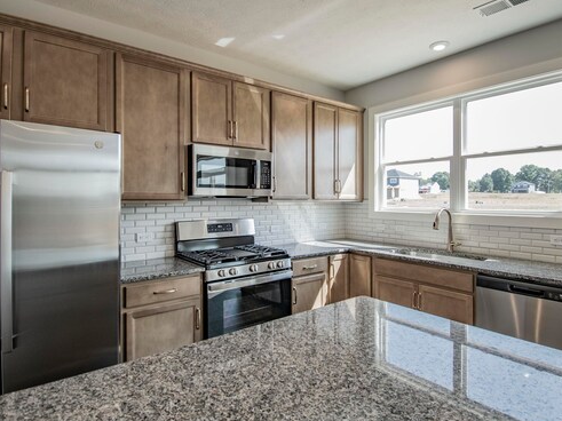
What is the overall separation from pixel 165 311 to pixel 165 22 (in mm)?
2132

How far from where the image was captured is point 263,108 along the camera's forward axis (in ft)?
10.9

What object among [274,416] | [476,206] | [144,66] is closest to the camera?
[274,416]

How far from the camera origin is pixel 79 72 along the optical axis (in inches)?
93.2

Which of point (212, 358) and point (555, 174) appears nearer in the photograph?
point (212, 358)

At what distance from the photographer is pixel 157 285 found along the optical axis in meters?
2.44

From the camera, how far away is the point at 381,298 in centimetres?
330

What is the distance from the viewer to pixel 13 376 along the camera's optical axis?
73.5 inches

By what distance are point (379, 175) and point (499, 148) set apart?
130 centimetres

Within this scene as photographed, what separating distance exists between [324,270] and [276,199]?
0.81 m

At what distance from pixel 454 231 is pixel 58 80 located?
11.0 ft

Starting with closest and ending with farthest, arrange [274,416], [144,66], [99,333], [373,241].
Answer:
[274,416], [99,333], [144,66], [373,241]

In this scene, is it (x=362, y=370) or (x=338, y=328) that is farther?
(x=338, y=328)

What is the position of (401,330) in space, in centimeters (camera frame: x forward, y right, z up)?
(132, 44, -43)

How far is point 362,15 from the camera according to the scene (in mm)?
2590

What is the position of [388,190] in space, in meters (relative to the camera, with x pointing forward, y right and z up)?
(4.11, 1.23, 0.23)

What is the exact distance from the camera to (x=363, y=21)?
268cm

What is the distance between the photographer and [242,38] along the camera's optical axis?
302 cm

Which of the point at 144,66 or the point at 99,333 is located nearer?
the point at 99,333

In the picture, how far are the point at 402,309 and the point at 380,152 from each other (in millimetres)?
2867

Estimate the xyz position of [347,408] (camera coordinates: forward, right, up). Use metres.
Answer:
(0.83, 0.15, -0.45)

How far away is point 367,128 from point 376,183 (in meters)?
0.65

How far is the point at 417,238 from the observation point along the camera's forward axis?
12.1 feet
